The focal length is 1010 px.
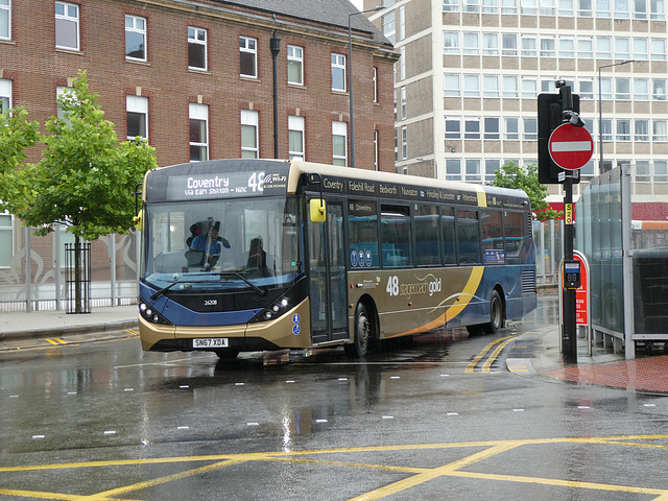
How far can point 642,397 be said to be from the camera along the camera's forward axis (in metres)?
10.5

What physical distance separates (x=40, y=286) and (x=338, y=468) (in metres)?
21.6

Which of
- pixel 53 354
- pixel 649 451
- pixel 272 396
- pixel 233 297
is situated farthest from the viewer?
pixel 53 354

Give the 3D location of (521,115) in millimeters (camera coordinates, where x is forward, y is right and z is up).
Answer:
(71250, 13186, 9513)

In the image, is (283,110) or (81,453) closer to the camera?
(81,453)

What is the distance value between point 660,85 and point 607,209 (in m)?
62.3

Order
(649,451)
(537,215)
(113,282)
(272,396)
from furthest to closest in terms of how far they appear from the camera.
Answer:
(537,215) > (113,282) > (272,396) > (649,451)

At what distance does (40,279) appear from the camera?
27109mm

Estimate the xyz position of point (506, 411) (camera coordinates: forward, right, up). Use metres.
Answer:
(9.63, 1.64, -1.53)

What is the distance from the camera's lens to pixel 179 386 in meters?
12.2

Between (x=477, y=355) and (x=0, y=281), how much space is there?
1497 centimetres

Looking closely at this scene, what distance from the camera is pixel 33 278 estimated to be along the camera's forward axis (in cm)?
2695

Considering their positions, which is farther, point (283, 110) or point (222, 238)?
point (283, 110)

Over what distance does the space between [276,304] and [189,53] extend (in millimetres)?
26766

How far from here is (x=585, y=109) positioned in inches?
2847

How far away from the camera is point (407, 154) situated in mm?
74062

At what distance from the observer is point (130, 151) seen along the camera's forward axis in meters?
26.6

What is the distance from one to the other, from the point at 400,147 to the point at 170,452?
224 feet

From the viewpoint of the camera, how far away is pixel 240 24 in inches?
1578

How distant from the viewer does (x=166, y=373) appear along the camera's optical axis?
14000 millimetres

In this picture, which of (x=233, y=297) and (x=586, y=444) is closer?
(x=586, y=444)

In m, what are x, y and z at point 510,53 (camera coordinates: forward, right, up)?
(70.69, 12.35, 13.74)

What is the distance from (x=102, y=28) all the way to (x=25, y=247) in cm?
1180
